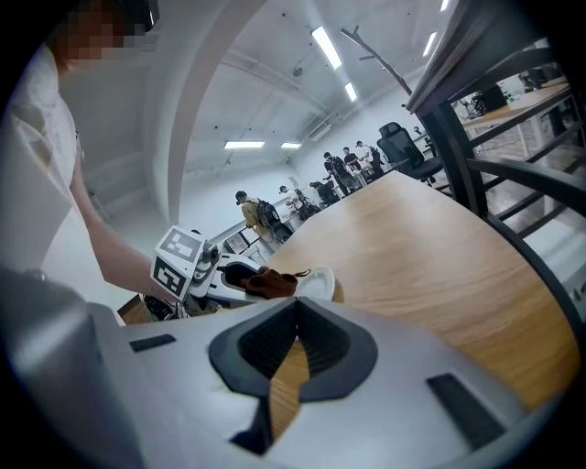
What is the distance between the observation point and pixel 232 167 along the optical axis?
3.61 metres

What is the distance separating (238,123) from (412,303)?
3751 mm

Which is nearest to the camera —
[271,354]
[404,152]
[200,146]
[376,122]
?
[271,354]

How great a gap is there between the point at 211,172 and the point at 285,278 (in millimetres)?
3981

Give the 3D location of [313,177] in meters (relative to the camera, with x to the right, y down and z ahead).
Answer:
(0.683, -2.016, 4.957)

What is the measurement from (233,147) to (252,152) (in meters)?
1.22

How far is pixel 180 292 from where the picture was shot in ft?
0.52

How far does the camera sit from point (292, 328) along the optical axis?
0.312 feet

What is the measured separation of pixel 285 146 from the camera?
4.24m

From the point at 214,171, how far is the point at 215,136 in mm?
1014

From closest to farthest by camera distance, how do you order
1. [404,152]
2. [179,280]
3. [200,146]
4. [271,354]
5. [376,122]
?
[271,354]
[179,280]
[404,152]
[200,146]
[376,122]

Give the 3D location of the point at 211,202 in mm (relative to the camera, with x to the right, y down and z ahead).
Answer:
(-2001, -677, 2996)

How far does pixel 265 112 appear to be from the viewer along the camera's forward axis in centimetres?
274.5

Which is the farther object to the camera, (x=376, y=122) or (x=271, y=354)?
(x=376, y=122)

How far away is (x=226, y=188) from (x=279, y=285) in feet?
12.52

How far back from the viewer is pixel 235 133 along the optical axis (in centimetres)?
275.2

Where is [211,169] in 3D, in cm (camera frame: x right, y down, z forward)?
(-216.6, -159.7, 306.4)

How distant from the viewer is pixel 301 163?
5.04 meters

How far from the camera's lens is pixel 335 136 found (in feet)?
14.46

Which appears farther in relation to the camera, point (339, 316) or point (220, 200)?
point (220, 200)

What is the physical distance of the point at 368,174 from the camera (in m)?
3.79

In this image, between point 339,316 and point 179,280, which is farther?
point 179,280

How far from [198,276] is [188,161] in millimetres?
3569
